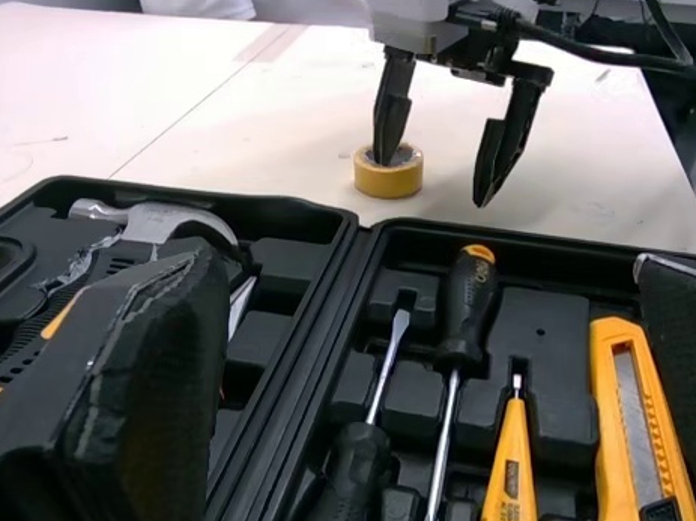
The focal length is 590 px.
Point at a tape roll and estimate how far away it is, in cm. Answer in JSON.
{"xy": [400, 179], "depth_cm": 38.8}
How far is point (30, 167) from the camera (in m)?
0.438
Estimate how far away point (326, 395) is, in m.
0.226
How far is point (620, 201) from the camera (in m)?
0.408
